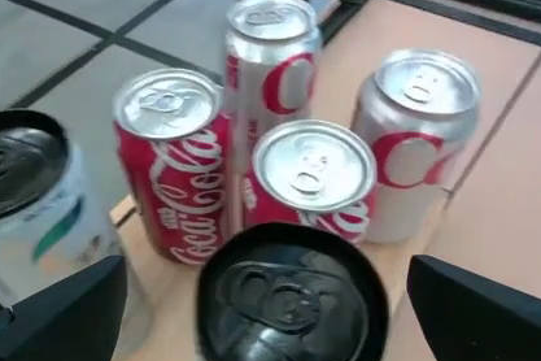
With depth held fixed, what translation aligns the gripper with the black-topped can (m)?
0.007 to the right, 0.013 down
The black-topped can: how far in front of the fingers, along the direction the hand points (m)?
0.006
